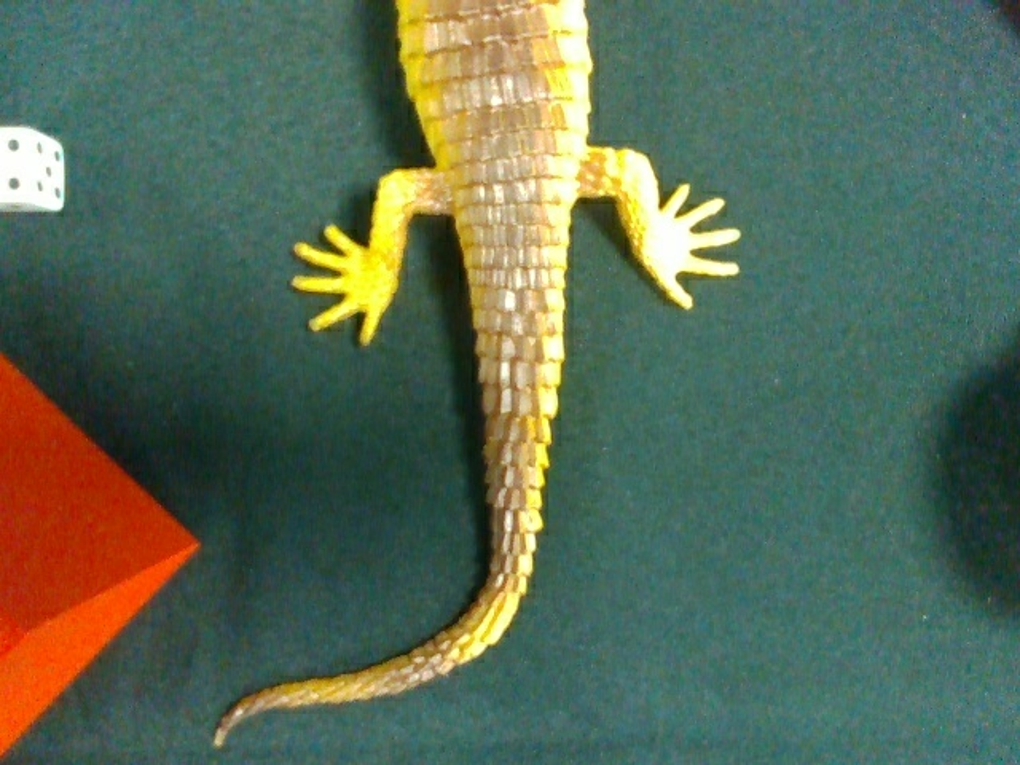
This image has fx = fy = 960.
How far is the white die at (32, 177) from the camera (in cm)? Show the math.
Actual size ≈ 1.8 cm
Edges: (32, 128), (32, 211)
Apparent size = 211 − 128 = 83 px
Depth = focal length × actual size ÷ apparent size = 960 × 1.8 ÷ 83 = 20.8 cm
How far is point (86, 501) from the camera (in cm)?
20.4
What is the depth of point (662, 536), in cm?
23.1
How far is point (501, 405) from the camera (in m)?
0.216
